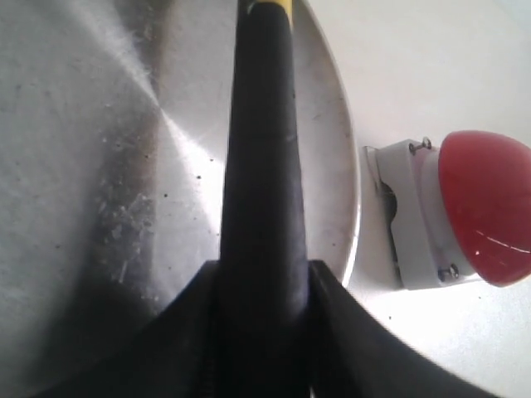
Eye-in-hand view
the plate at column 92, row 166 observed depth (cm) = 12.8
the button at column 485, row 207 observed depth (cm) = 20.7
the plate at column 92, row 166 in-plane TCP correction (cm) = left 5.5, then up 3.1
TCP lateral offset to the button at column 485, row 207 (cm) = right 11.0
